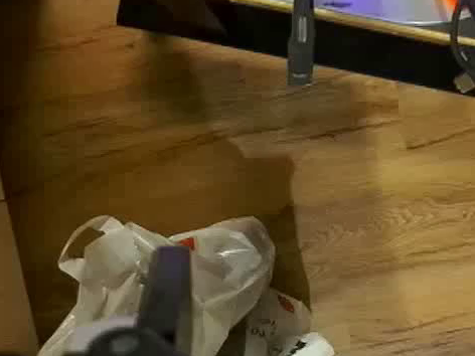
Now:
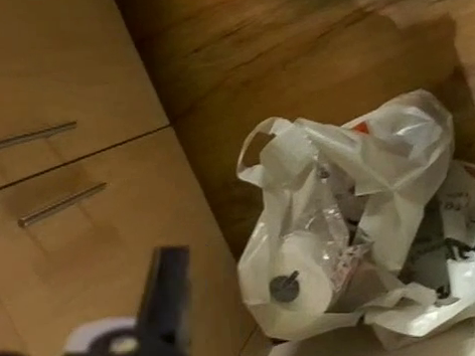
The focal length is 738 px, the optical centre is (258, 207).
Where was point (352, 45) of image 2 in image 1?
[199, 163]
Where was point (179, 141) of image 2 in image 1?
[12, 217]
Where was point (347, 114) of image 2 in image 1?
[178, 226]
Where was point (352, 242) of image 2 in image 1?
hidden
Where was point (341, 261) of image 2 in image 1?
out of view
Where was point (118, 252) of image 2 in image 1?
out of view
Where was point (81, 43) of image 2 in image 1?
out of view
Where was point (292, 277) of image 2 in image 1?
out of view
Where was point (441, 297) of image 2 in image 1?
out of view
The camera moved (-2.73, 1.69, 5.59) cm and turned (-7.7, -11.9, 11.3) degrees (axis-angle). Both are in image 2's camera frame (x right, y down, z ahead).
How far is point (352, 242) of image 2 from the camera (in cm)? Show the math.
Same point in image 1: hidden, so can't triangulate
Estimated depth ≈ 108.5 cm
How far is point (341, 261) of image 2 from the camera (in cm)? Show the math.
Same point in image 1: out of view, so can't triangulate
Estimated depth ≈ 105.1 cm
